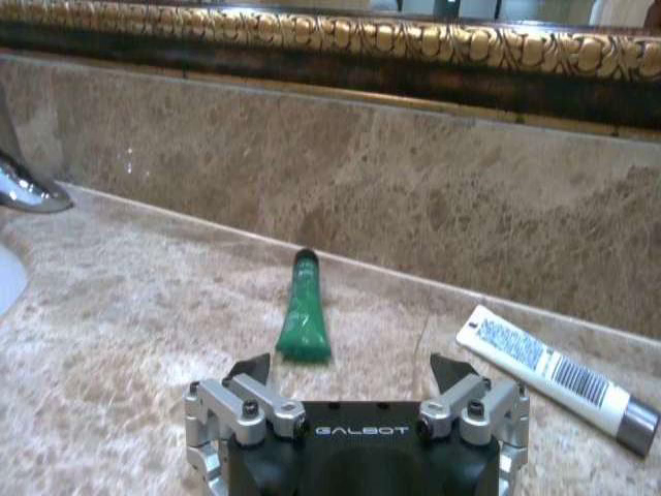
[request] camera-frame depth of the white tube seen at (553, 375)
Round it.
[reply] around 0.21m
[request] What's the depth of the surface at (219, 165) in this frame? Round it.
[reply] around 0.39m
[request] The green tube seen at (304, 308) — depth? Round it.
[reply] around 0.25m
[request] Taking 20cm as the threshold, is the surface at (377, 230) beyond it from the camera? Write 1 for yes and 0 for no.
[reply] 1
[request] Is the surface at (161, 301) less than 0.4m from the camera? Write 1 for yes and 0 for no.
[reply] 1
